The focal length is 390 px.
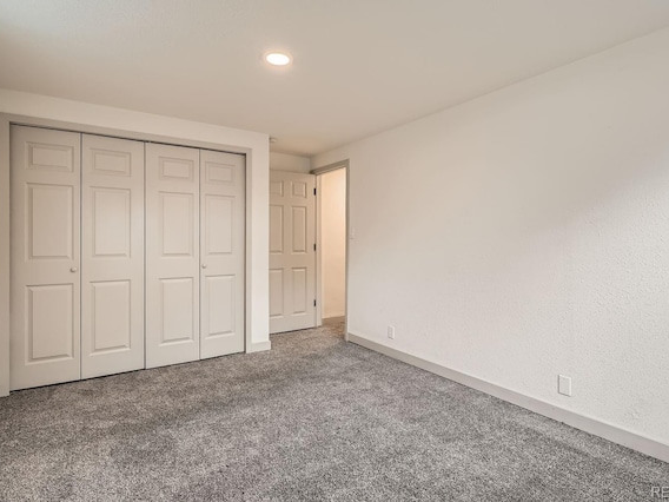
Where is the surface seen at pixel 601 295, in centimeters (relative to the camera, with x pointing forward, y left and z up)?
(223, -158, -26)

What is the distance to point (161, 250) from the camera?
360 centimetres

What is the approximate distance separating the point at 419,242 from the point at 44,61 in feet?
9.77

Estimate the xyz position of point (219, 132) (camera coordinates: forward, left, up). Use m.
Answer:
(3.81, 1.11, 1.15)

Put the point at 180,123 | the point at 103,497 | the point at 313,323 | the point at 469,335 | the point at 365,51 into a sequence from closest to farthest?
the point at 103,497 < the point at 365,51 < the point at 469,335 < the point at 180,123 < the point at 313,323

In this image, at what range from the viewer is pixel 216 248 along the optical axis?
3875mm

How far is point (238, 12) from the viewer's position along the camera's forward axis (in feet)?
6.30

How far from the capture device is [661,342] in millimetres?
1986

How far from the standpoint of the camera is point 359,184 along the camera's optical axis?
4265mm

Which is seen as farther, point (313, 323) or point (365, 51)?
point (313, 323)

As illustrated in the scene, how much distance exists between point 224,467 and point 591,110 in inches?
113

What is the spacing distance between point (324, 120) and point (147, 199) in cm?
174

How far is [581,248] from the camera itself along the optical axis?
2.31m

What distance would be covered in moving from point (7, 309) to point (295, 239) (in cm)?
281

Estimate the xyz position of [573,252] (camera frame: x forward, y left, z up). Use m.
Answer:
(2.36, -1.49, -0.01)

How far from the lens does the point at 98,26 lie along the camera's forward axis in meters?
2.07

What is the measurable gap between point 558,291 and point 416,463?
55.0 inches

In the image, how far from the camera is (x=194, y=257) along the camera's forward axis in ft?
12.3

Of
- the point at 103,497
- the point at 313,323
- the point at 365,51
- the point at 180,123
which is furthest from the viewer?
the point at 313,323

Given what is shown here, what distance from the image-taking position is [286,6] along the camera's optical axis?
1857mm

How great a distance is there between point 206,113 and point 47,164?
4.20 ft

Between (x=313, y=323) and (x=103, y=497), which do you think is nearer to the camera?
(x=103, y=497)
